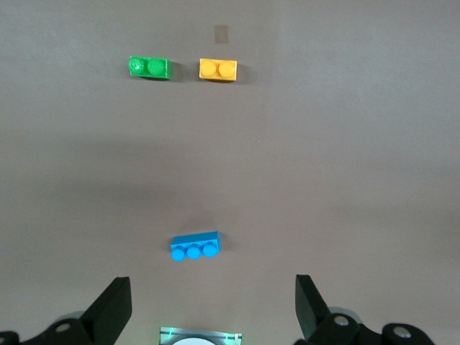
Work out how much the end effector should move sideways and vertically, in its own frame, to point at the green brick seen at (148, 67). Left by 12.7 centimeters, up by 21.3 centimeters
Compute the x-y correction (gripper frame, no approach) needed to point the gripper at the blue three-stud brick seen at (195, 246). Left by 6.3 centimeters, down by 10.9 centimeters
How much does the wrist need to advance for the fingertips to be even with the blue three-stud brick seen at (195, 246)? About 36.9 centimeters
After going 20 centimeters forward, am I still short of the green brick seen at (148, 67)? Yes
